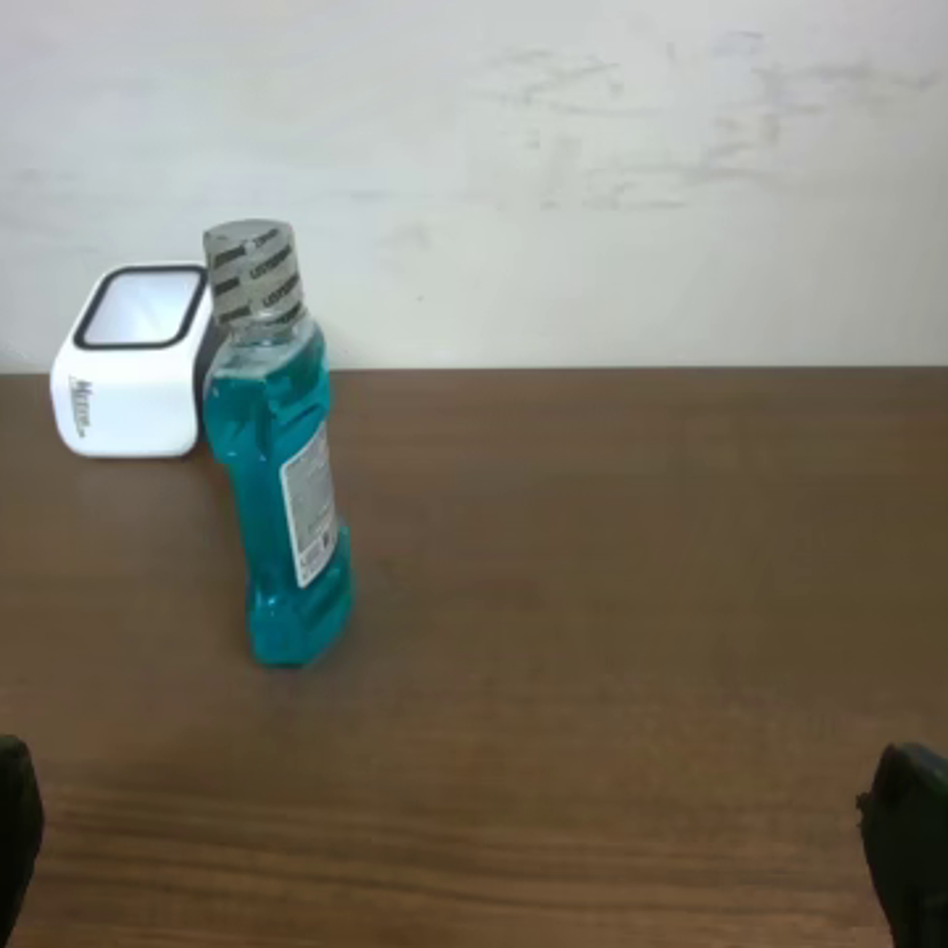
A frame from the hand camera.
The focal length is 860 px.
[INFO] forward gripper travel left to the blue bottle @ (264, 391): 8.2 inches
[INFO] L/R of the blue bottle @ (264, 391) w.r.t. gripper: Left
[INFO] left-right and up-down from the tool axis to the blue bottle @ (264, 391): 2.6 inches left / 1.0 inches down
